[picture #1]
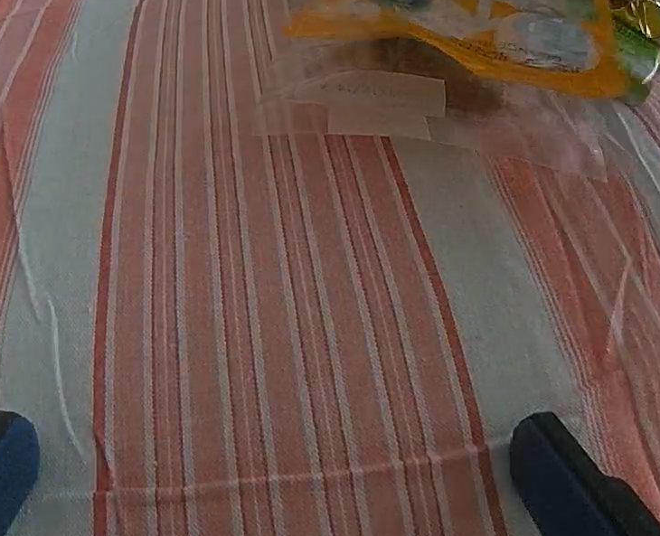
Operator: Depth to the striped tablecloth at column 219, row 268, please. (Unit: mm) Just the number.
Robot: 133
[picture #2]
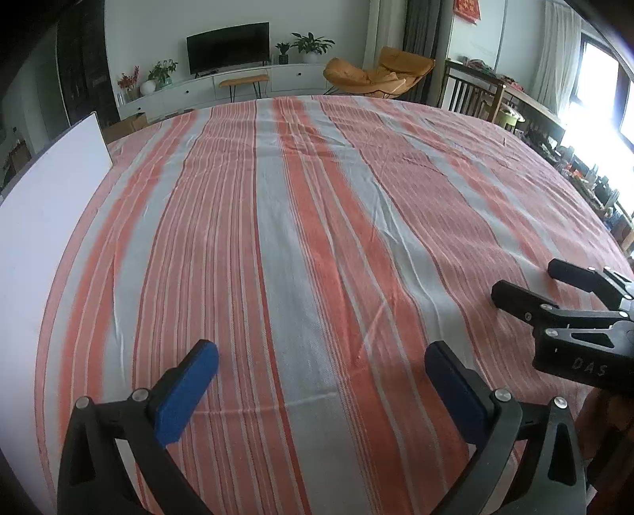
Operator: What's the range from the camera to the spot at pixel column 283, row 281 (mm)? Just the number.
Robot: 135
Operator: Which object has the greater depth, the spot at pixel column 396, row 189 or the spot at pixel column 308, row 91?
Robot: spot at pixel column 308, row 91
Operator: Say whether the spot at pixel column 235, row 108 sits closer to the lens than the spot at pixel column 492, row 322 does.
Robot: No
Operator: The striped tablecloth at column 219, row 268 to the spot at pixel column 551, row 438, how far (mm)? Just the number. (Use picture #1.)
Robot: 85
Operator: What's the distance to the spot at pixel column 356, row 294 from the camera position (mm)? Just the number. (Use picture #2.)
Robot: 131
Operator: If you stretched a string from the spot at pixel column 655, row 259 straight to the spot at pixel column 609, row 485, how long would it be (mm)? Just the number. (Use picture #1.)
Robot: 91
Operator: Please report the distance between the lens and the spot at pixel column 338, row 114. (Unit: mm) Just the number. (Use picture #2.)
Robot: 291
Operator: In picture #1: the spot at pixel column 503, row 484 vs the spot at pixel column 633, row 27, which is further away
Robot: spot at pixel column 633, row 27
